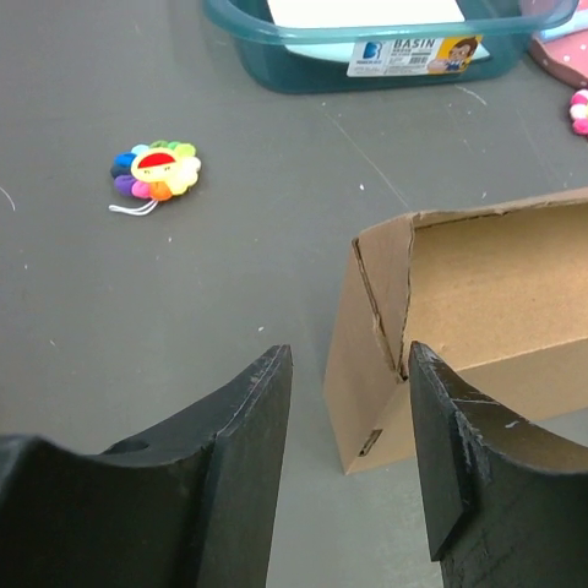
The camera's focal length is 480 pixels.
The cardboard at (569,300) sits 9.0 centimeters from the gripper's fingertips.
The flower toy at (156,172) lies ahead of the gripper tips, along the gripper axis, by 23.9 centimeters.
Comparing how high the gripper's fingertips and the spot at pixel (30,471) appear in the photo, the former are higher.
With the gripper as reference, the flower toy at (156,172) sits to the left.
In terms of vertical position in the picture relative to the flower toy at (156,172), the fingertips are further down.
